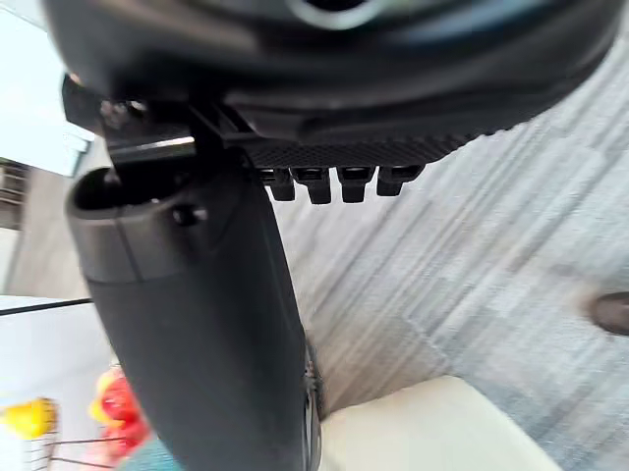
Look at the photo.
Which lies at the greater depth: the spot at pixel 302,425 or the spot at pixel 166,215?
The spot at pixel 302,425

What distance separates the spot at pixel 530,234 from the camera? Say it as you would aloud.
Five hundred fifty-four millimetres

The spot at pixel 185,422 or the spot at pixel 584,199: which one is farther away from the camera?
The spot at pixel 584,199

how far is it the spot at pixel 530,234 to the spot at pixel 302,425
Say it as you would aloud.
Six hundred fifteen millimetres

